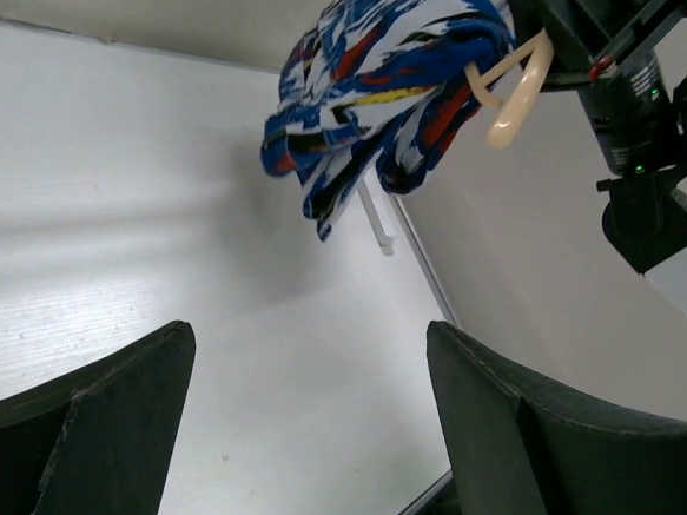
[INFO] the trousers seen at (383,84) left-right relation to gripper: Right.
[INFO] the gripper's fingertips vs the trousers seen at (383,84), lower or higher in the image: Lower.
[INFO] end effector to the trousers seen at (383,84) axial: 12.0 inches.
